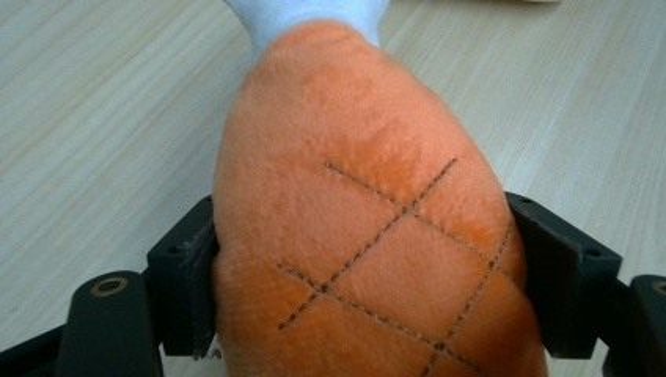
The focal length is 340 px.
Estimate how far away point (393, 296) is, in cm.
6.4
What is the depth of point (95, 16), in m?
0.153
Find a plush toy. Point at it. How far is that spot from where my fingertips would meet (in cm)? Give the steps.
Where the fingertips would meet: at (362, 211), depth ≈ 11.4 cm
Plush toy: at (368, 269), depth ≈ 6.4 cm
Ahead = object depth - fingertip depth = 6.4 - 11.4 = -5.0 cm
Right of the fingertips ≈ -0.3 cm
Down from the fingertips ≈ 0.8 cm
Total distance = √(ahead² + right² + down²) = √((-5.0)² + (-0.3)² + 0.8²) = 5.1 cm
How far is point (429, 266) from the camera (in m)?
0.066
